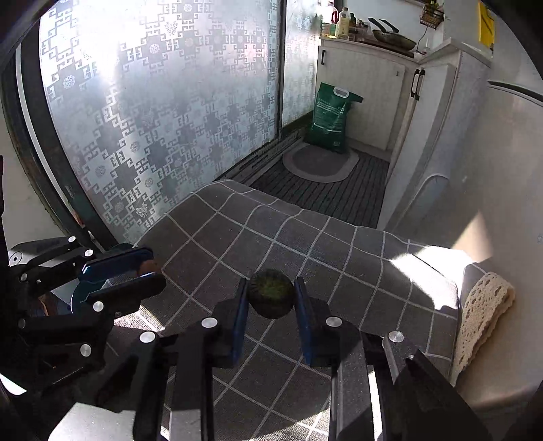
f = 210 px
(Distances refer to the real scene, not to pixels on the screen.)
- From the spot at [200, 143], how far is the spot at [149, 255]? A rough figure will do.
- 58 centimeters.
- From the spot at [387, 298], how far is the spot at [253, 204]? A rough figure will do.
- 15 centimeters.
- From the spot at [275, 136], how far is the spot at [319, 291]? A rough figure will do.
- 99 centimeters.
